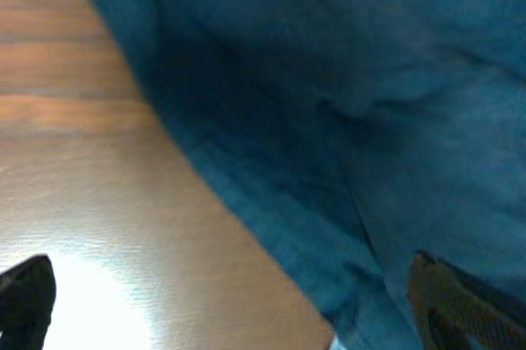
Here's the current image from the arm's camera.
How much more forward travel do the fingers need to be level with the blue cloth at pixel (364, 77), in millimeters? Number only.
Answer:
141
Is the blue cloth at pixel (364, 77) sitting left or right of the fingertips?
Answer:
right
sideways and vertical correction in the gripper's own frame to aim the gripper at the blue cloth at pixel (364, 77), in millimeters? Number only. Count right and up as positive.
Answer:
79, 21
